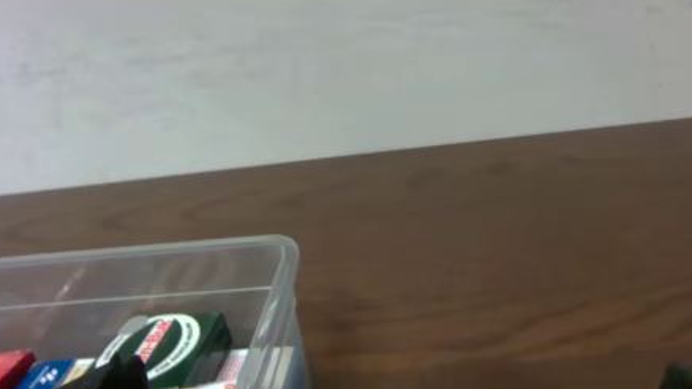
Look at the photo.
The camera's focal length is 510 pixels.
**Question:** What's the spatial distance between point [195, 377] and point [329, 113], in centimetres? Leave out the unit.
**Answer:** 37.7

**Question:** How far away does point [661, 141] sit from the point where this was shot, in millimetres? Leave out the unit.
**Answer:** 528

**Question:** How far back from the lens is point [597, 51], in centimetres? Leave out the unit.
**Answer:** 53.9

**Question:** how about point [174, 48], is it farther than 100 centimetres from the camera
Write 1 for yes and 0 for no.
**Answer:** 0

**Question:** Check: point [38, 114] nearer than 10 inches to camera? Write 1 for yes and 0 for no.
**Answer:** 0

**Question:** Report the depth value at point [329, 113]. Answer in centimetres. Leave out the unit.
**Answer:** 59.9

